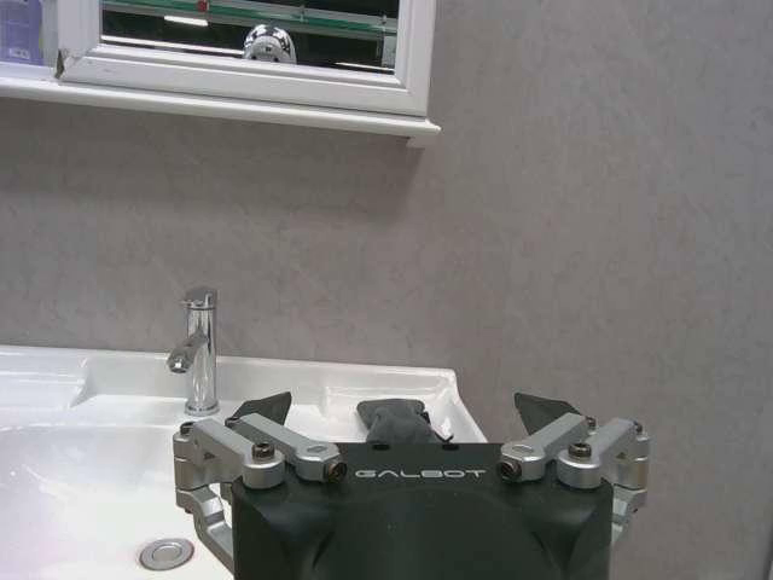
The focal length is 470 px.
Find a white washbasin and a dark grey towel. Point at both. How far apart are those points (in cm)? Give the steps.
White washbasin: at (89, 417), depth ≈ 67.6 cm
Dark grey towel: at (393, 419), depth ≈ 65.4 cm
Offset across the image ≈ 43.7 cm
Depth offset = 67.6 - 65.4 = 2.2 cm
Total distance = √(offset across the image² + depth offset²) = √(43.7² + 2.2²) = 43.8 cm
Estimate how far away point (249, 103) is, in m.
0.619
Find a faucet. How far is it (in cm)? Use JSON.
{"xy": [202, 401], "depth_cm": 70.6}
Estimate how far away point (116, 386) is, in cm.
73.9
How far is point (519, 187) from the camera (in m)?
0.775
